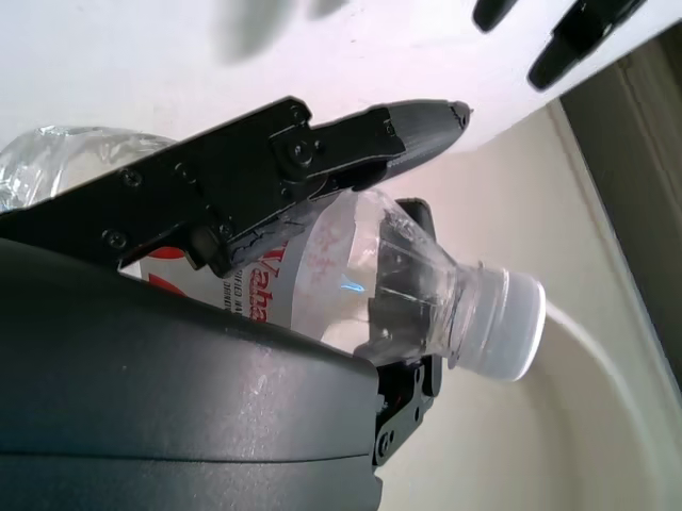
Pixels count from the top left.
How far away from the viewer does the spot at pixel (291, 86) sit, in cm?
About 39.7 cm.
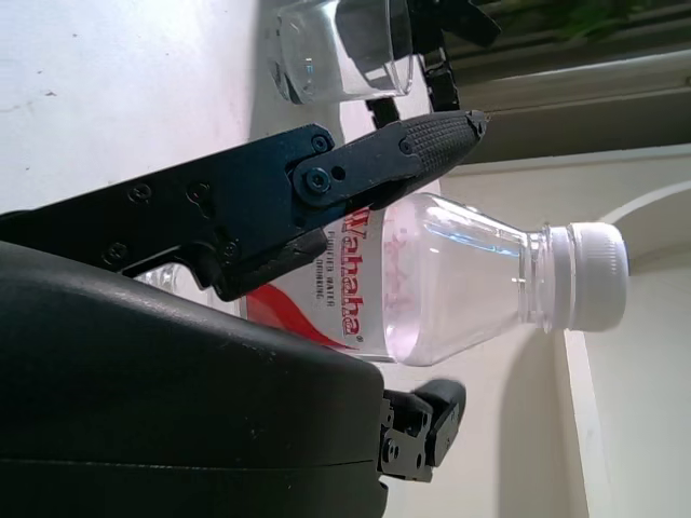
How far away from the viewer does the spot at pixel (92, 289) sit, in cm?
About 5.0 cm.
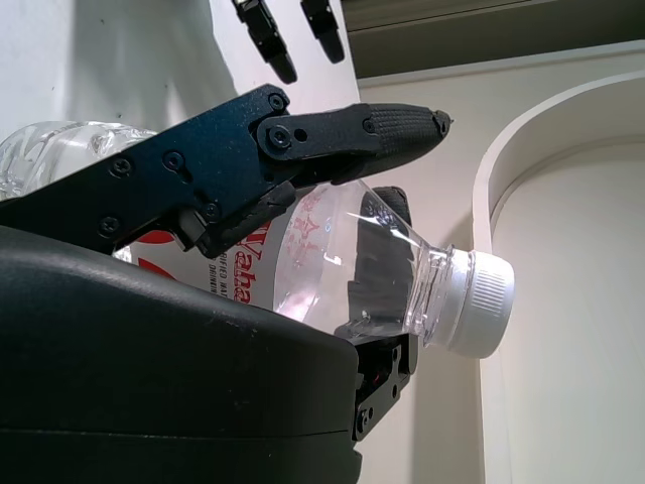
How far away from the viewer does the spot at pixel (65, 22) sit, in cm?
About 24.0 cm.
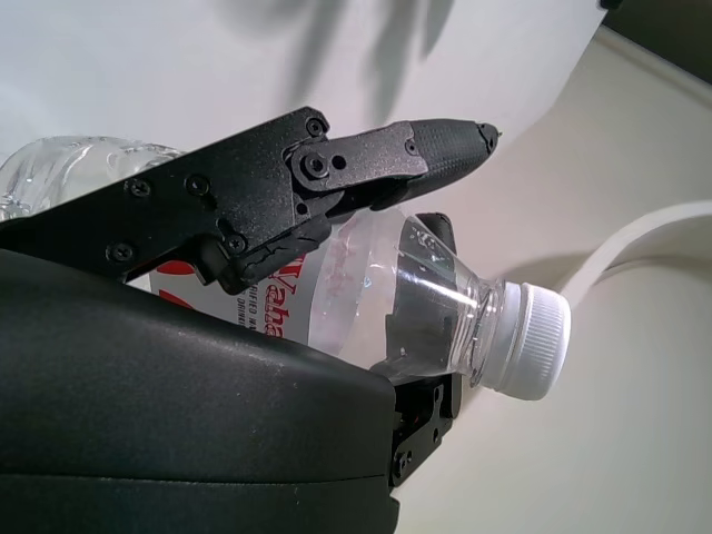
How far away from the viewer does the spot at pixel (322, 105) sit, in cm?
About 30.6 cm.
